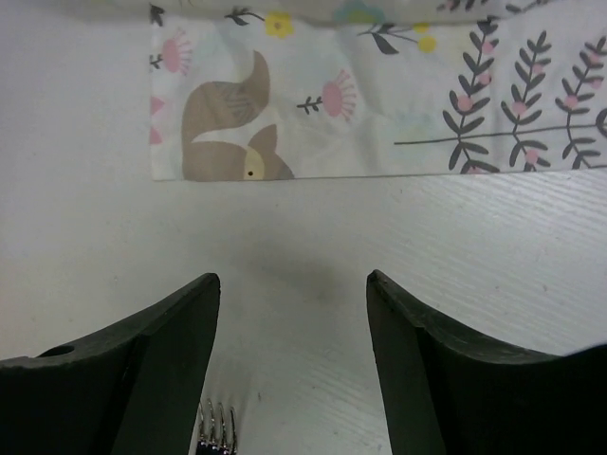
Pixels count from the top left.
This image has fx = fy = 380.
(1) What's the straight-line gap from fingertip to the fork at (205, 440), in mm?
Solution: about 128 millimetres
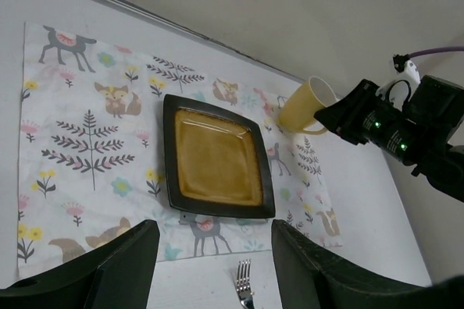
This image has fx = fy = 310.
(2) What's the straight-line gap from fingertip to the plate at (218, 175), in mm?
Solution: about 349 millimetres
